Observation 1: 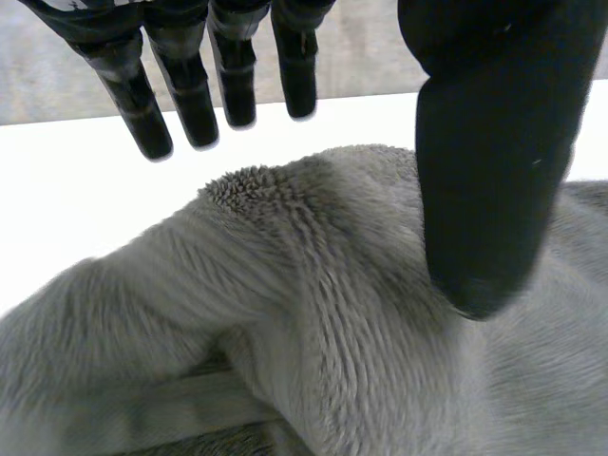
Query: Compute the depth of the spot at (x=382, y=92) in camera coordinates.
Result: 65.6 cm.
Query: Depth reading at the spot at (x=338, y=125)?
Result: 51.6 cm.
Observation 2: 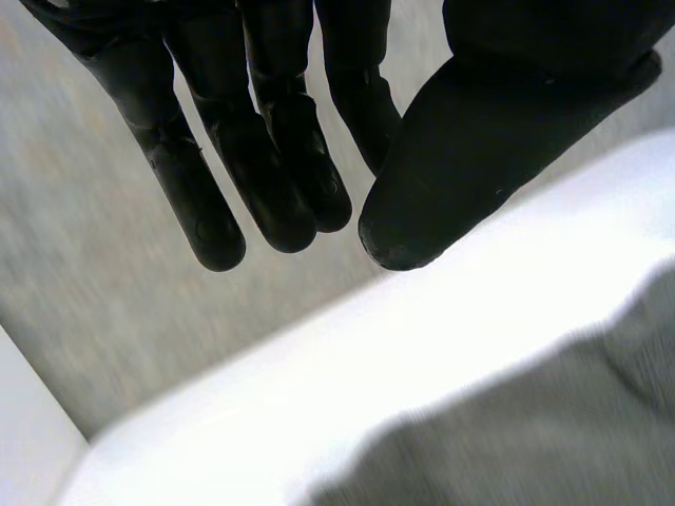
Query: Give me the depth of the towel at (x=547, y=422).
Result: 33.7 cm.
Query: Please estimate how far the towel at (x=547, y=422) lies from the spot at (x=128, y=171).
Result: 63.8 cm.
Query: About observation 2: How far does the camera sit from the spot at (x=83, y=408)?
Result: 67.7 cm.
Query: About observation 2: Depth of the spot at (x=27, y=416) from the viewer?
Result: 59.0 cm.
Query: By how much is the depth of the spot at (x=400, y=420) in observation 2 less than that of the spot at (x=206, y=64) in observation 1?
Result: 15.8 cm.
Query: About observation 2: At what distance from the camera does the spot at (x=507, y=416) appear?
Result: 36.0 cm.
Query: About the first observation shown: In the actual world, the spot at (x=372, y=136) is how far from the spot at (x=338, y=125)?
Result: 5.6 cm.
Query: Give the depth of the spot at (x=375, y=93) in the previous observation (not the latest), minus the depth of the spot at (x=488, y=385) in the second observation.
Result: 25.1 cm.
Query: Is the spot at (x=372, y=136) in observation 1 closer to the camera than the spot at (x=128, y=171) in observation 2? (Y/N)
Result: Y.
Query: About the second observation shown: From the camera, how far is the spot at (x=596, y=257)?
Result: 51.7 cm.
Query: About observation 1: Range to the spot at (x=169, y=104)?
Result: 58.4 cm.
